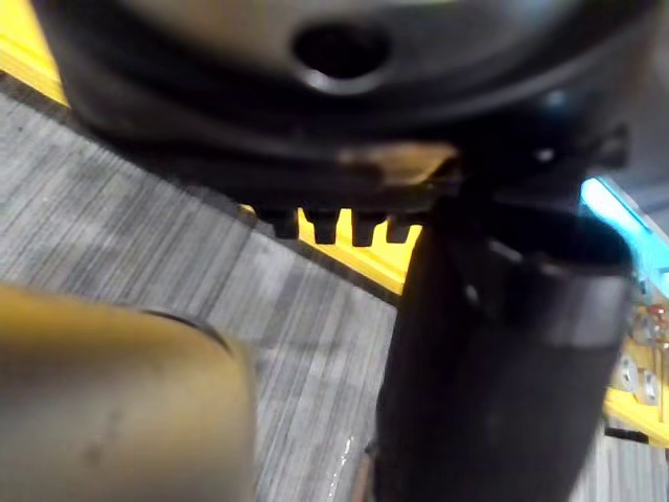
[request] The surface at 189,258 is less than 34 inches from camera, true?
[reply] Yes.
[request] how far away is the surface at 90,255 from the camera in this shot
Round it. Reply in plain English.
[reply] The range from the camera to the surface at 90,255 is 20 inches.
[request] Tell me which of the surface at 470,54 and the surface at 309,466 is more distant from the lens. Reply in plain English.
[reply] When the surface at 470,54 and the surface at 309,466 are compared by camera distance, the farther is the surface at 309,466.
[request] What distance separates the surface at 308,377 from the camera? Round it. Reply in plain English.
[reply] The distance from the camera to the surface at 308,377 is 27 inches.
